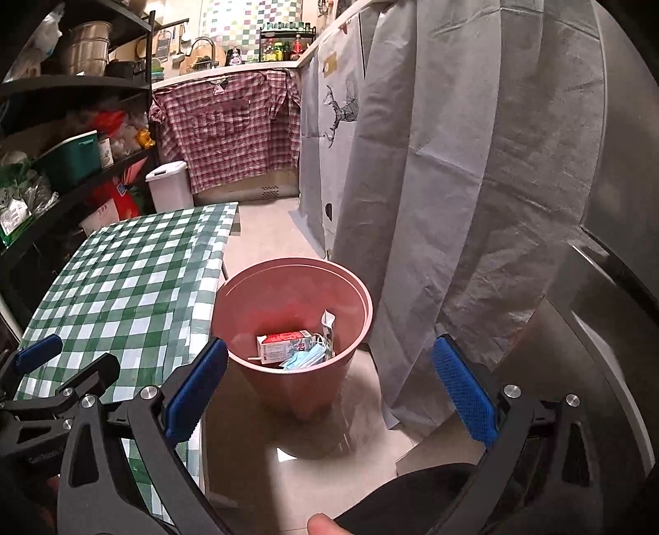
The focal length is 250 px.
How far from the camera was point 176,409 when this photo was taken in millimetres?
61

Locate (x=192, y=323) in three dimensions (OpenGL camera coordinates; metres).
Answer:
(-0.176, -0.069, -0.287)

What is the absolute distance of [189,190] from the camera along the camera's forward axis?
1.16 meters

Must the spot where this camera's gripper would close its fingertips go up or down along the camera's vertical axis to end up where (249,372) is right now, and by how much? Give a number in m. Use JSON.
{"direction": "down", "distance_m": 0.094}

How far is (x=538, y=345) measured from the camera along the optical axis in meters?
0.12

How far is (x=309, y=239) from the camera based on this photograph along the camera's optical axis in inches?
42.74

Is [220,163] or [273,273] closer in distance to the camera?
[273,273]

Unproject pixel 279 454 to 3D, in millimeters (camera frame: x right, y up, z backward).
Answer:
(-102, -378, -412)

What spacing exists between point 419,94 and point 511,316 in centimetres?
31.9

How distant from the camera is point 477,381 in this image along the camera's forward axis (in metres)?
0.07

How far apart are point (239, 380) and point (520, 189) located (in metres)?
0.64

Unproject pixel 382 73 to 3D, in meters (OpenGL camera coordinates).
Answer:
(0.087, 0.323, -0.315)

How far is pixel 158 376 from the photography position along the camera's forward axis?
0.22 m

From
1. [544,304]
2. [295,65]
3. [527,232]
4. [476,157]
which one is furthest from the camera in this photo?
[295,65]

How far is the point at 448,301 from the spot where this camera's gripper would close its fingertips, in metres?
0.21

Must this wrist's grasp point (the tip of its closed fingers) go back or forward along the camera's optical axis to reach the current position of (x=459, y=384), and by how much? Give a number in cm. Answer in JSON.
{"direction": "back", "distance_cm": 4.7}

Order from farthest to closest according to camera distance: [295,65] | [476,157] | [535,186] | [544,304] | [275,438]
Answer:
[295,65] > [275,438] > [476,157] > [535,186] > [544,304]

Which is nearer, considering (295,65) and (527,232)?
(527,232)

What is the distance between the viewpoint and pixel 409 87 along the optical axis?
296 millimetres

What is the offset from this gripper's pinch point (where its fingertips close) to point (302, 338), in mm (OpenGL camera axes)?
(-58, -104, -381)

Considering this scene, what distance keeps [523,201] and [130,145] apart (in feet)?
4.86

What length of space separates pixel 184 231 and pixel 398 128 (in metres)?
0.48

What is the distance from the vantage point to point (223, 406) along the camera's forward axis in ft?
1.59

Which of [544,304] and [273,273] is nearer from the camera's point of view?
[544,304]

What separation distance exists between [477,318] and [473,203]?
0.13 metres

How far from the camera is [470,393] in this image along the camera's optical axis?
7.3 cm

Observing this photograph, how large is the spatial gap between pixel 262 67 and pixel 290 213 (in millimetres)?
843
